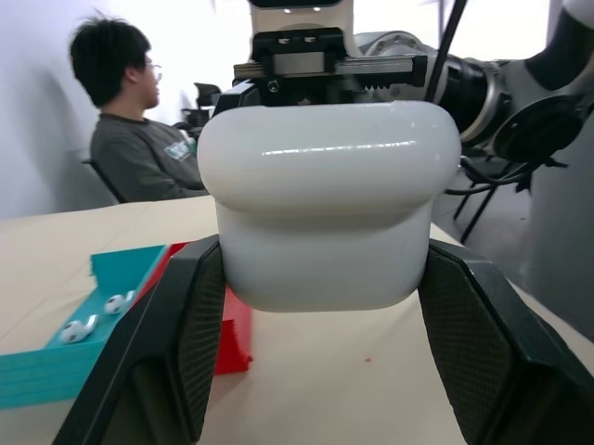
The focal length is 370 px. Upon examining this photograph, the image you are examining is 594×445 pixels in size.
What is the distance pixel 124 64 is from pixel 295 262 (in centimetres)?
111.1

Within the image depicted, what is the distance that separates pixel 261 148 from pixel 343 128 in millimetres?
17

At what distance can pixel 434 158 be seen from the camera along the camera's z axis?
2.84 inches

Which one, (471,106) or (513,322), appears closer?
(513,322)

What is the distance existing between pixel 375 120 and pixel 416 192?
17mm

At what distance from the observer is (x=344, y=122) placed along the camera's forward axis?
7.5 cm

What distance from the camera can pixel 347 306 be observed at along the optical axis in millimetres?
89

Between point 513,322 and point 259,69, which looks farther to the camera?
point 259,69

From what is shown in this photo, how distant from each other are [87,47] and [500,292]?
1169 mm

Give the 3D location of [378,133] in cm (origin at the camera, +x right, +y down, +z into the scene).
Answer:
(1.7, -1.8, 7.3)

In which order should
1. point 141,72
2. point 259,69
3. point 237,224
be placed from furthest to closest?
point 141,72 → point 259,69 → point 237,224

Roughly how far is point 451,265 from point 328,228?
2.8 cm

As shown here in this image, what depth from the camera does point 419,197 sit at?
7.5cm

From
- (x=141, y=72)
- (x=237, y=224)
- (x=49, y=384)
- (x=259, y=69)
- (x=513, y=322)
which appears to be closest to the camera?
(x=513, y=322)

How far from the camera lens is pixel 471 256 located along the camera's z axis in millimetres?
79

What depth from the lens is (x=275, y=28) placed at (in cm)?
17.0

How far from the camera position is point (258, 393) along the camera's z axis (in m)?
0.234

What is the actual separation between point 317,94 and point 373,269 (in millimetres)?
110

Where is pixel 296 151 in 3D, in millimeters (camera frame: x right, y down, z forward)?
(0, -14, 73)

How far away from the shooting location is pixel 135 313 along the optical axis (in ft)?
0.217

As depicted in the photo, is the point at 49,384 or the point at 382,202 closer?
the point at 382,202

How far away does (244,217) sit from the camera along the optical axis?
8.2 cm

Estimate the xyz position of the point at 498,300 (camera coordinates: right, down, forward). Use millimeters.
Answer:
(36, 14, 65)
